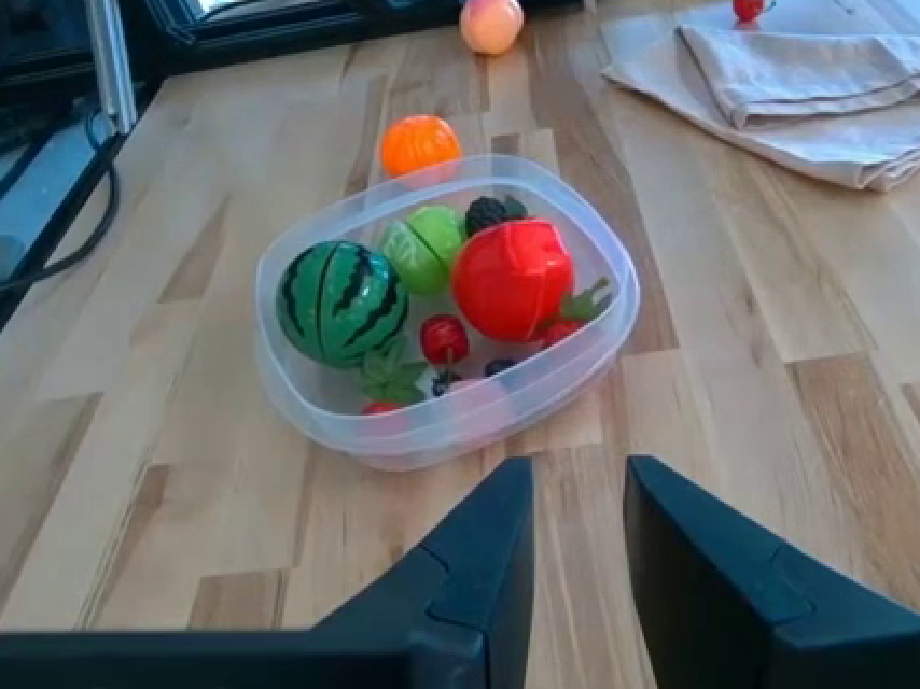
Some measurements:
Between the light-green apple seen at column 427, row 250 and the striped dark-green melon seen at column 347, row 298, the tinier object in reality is the light-green apple.
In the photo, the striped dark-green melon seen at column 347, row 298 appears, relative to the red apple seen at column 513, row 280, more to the left.
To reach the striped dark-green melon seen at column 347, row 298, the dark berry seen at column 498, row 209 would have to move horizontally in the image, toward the left.
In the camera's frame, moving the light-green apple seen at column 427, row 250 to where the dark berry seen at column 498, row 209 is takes 33 mm right, 21 mm up and 9 mm forward.
